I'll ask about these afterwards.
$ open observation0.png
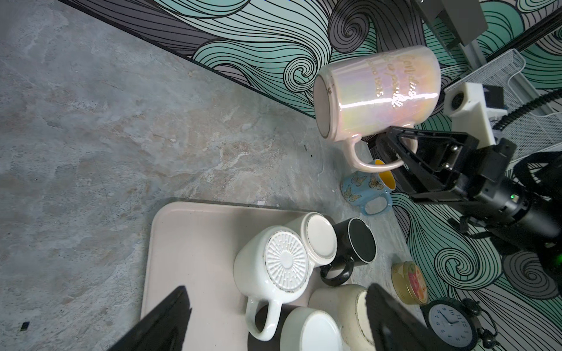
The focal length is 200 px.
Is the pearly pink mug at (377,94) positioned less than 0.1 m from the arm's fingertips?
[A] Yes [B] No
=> B
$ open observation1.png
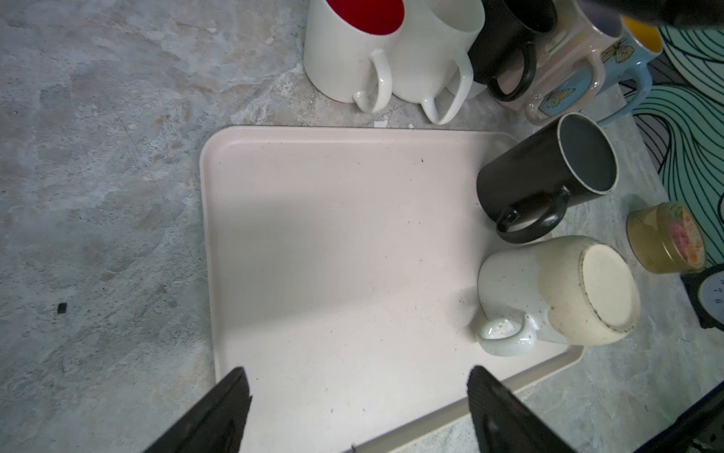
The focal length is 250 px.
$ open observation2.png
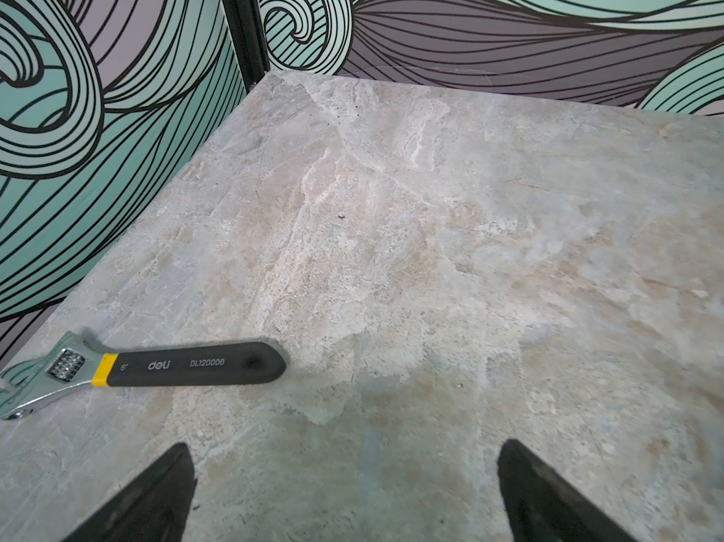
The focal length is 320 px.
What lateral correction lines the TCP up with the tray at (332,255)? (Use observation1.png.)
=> left by 0.019 m
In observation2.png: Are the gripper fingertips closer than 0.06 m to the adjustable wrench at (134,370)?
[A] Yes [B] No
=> B
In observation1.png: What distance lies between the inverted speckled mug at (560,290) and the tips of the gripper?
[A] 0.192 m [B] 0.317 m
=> A
